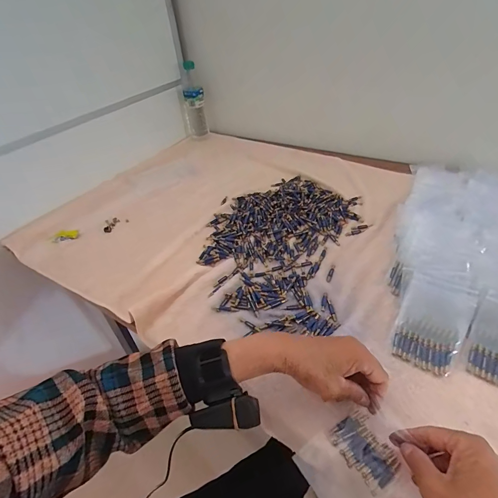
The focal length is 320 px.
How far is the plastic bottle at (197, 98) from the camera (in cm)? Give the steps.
Endpoints: (188, 60), (199, 137)
Real size ≈ 24.4 cm
Apparent size = √((199 − 188)² + (137 − 60)²) = 78 px
Distance from the camera = focal length × real size ÷ apparent size = 320 × 24.4 ÷ 78 = 100.1 cm
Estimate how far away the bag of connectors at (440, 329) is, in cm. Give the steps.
Endpoints: (456, 272), (421, 369)
Real size ≈ 13.7 cm
Apparent size = √((456 − 421)² + (369 − 272)²) = 103 px
Distance from the camera = focal length × real size ÷ apparent size = 320 × 13.7 ÷ 103 = 42.6 cm
